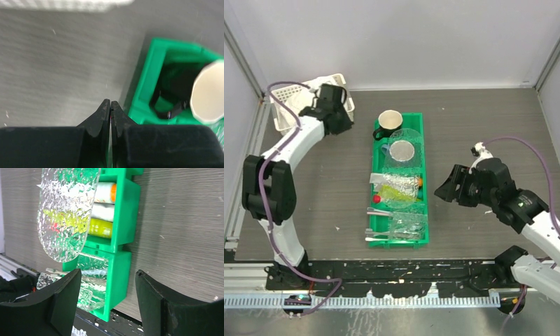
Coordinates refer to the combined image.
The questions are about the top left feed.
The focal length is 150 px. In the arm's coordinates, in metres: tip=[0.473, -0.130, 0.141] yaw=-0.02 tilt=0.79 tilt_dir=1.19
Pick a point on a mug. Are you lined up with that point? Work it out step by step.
Mug: pixel (213, 90)
Spot straight below the gripper: (87, 85)
Offset right in the image ≈ 0.150 m
Offset up in the image ≈ 0.003 m
Image right, in the arm's axes = (cos(yaw), sin(yaw)) = (cos(-0.02), sin(-0.02)) = (1.000, -0.020)
Image up, in the arm's axes = (-sin(yaw), cos(yaw)) = (0.020, 1.000)
Move = offset right * image right + offset up * image up = 0.150 * (1.000, -0.020) + 0.003 * (0.020, 1.000) = (0.150, 0.000) m
Target = tip + move = (0.473, -0.130) + (0.150, 0.000) = (0.623, -0.130) m
Length of the move = sqrt(0.150^2 + 0.000^2) = 0.150 m
Lined up (within 0.02 m)? 0.150 >= 0.02, so no
